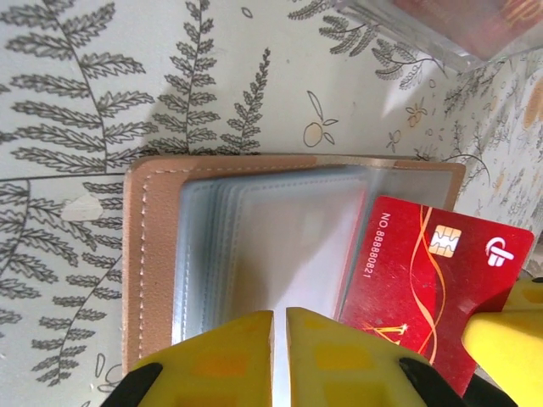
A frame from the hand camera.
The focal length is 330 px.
the red credit card at (424, 271) camera depth ... 12 centimetres
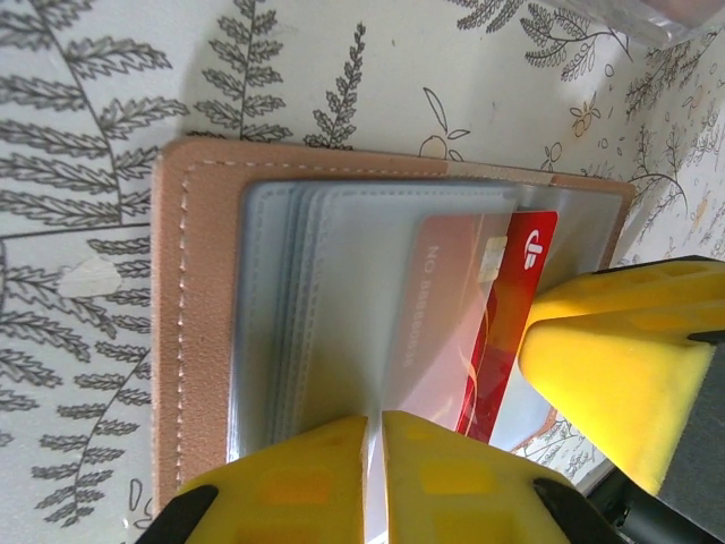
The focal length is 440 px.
pixel (705, 349) camera depth ... 9 centimetres
